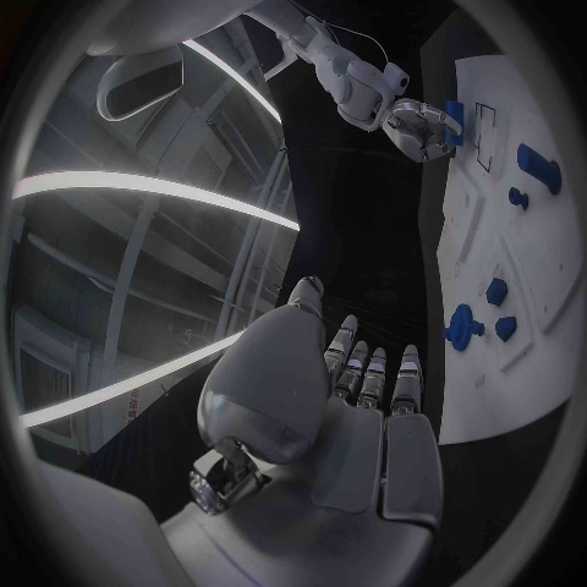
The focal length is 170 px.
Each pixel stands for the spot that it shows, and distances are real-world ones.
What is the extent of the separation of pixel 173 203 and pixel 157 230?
0.394 m

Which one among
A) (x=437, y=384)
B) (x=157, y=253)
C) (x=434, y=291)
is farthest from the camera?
(x=157, y=253)

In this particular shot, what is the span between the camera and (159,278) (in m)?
1.908

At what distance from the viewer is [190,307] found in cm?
235.5

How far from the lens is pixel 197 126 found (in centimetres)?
194.4

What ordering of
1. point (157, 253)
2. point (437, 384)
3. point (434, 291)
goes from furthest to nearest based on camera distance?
point (157, 253), point (434, 291), point (437, 384)

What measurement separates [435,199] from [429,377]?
15.18 inches

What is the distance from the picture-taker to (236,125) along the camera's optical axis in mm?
2435

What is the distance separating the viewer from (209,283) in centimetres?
256.7

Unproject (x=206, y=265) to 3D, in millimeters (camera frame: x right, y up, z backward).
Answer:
(-1480, 376, -2475)

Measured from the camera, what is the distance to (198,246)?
232.2 centimetres

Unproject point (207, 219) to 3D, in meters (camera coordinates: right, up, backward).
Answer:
(-1.437, 0.974, -2.356)

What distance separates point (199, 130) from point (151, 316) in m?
2.541

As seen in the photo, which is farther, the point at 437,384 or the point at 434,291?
the point at 434,291

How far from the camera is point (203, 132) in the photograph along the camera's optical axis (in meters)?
2.054

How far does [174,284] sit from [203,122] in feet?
7.435

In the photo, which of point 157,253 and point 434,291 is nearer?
point 434,291

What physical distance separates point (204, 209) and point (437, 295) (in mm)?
2896

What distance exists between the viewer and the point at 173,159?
179.9cm

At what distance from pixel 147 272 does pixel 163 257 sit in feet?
0.948

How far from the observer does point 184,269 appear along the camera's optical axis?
2.182 meters

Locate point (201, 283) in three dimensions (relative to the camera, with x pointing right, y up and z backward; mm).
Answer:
(-1562, 150, -2464)
